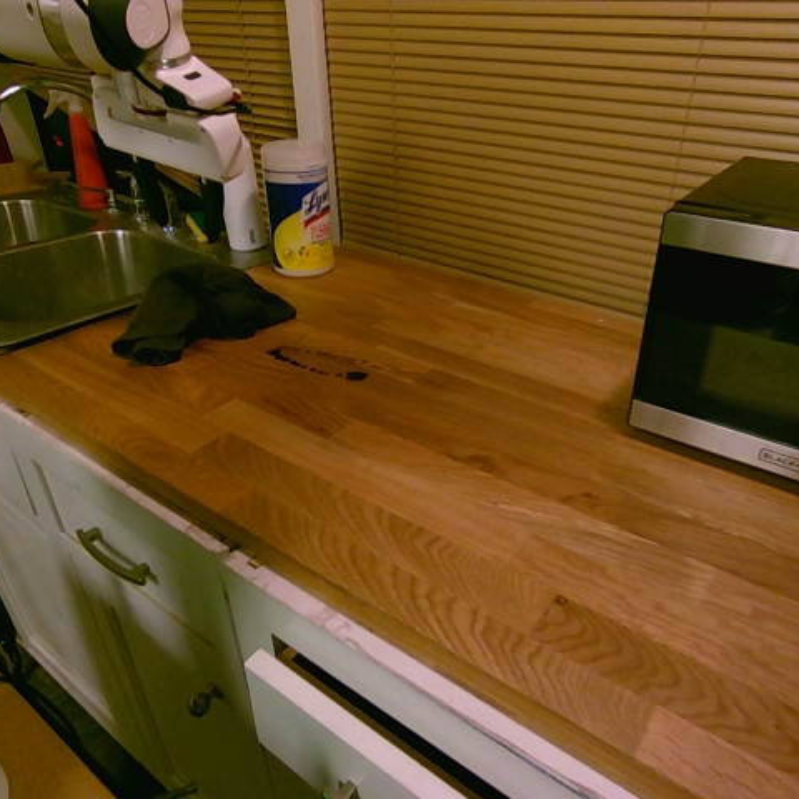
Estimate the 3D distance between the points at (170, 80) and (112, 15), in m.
0.113
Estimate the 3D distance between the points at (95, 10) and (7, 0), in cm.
8.1
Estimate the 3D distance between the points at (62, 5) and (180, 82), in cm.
13.4
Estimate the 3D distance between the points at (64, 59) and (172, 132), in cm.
14.6
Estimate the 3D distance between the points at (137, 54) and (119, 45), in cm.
2.0
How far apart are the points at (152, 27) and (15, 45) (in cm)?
12.2
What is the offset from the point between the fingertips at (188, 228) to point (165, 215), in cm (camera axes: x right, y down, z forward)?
-3.4, -2.0, 0.8
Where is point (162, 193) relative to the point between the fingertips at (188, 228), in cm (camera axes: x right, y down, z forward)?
-3.1, -4.3, -0.9
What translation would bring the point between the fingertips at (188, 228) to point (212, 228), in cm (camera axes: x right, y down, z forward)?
4.2, 0.9, -3.5
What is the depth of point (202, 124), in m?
0.707
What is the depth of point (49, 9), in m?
0.571
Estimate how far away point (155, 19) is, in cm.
62.2
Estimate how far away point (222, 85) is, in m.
0.712
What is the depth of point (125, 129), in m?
0.776
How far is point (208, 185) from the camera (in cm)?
77.7
